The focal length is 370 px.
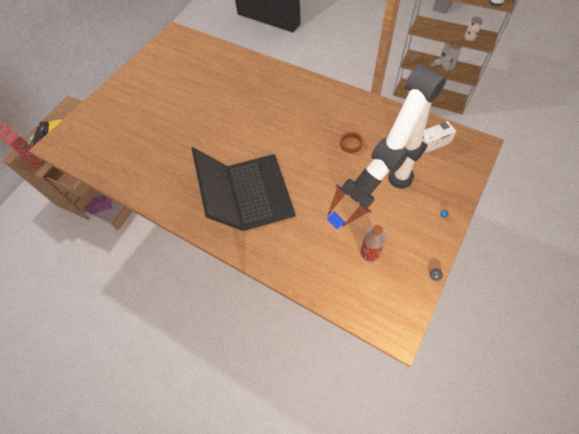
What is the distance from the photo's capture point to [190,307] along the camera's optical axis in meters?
2.131

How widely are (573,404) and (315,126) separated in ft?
5.936

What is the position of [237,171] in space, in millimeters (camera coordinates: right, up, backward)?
(-209, 183, -1514)

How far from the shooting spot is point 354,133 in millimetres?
1562

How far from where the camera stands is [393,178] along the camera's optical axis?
1.432 metres

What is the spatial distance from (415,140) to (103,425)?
1970 mm

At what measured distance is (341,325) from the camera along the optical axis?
1215mm

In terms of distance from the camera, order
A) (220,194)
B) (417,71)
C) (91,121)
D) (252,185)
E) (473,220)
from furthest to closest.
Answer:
(473,220)
(91,121)
(252,185)
(220,194)
(417,71)

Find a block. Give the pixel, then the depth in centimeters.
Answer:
(335, 220), 116.1 centimeters

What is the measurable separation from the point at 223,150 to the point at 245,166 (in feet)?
0.467

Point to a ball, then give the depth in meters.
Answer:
(436, 274), 1.237 meters

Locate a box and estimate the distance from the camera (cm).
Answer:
[438, 136], 146.9 cm

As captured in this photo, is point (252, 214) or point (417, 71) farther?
point (252, 214)

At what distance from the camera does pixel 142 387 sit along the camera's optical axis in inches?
76.45

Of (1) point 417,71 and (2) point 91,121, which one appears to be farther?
(2) point 91,121

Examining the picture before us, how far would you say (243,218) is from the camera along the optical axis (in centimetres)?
140.9

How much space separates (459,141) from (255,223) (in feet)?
2.973

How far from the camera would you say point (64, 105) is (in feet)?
7.453

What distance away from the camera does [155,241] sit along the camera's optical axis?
234.5 centimetres

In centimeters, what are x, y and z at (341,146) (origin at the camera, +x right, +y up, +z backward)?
(21.4, 29.2, -154.8)
